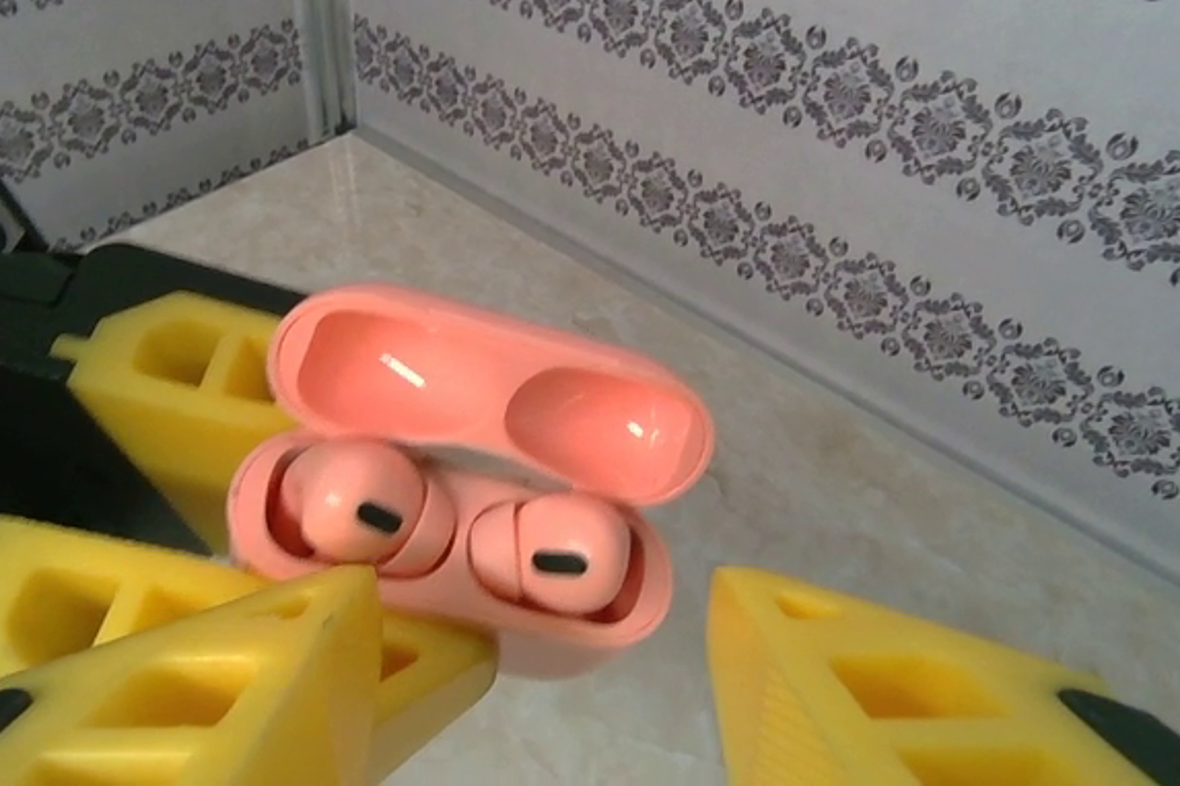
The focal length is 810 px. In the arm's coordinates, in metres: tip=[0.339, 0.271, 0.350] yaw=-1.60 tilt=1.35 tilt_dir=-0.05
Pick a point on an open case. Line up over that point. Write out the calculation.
Open case: pixel (571, 624)
Going straight down, the gripper lands at: (539, 652)
Gap right in the picture ≈ 0.004 m
Gap up in the picture ≈ 0.004 m
Picture right, in the arm's axes = (cos(yaw), sin(yaw)) = (cos(-1.60), sin(-1.60)) = (-0.029, -1.000)
Picture up, in the arm's axes = (-sin(yaw), cos(yaw)) = (1.000, -0.029)
Move = gap right × picture right + gap up × picture up = 0.004 × (-0.029, -1.000) + 0.004 × (1.000, -0.029) = (0.004, -0.004) m
Target = tip + move = (0.339, 0.271) + (0.004, -0.004) = (0.343, 0.267) m
Length of the move = √(0.004² + (-0.004)²) = 0.006 m
Already lined up (within 0.02 m)? 0.006 < 0.02, so yes
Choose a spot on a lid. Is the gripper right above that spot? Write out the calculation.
Lid: pixel (489, 385)
Going straight down, the gripper lands at: (539, 652)
Gap right in the picture ≈ -0.008 m
Gap up in the picture ≈ 0.025 m
Picture right, in the arm's axes = (cos(yaw), sin(yaw)) = (cos(-1.60), sin(-1.60)) = (-0.029, -1.000)
Picture up, in the arm's axes = (-sin(yaw), cos(yaw)) = (1.000, -0.029)
Move = gap right × picture right + gap up × picture up = -0.008 × (-0.029, -1.000) + 0.025 × (1.000, -0.029) = (0.025, 0.007) m
Target = tip + move = (0.339, 0.271) + (0.025, 0.007) = (0.364, 0.278) m
Length of the move = √(0.025² + 0.007²) = 0.026 m
Lined up (within 0.02 m)? 0.026 ≥ 0.02, so no
